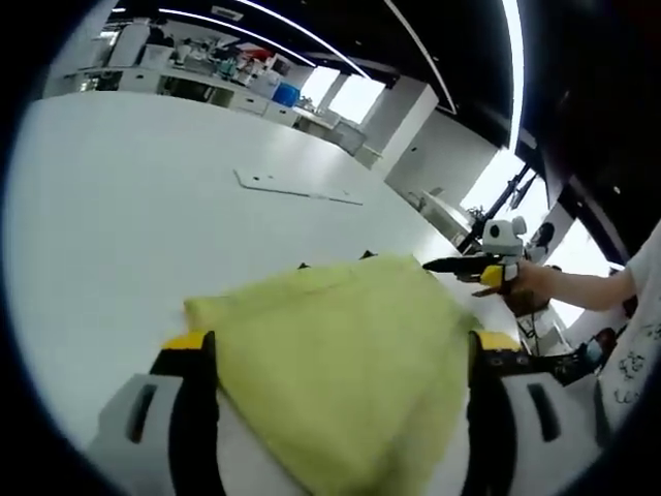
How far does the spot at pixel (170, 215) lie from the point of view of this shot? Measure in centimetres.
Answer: It's 16.6 centimetres away.
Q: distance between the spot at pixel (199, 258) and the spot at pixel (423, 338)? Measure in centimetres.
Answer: Roughly 25.2 centimetres in a straight line.
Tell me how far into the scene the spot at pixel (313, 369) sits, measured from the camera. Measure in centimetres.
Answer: The depth is 13.3 centimetres.
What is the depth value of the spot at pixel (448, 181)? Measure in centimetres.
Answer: Estimated at 441.0 centimetres.
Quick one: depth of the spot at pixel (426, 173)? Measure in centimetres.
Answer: Maybe 468.8 centimetres.
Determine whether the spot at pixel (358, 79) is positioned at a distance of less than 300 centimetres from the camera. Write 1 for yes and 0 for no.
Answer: 0
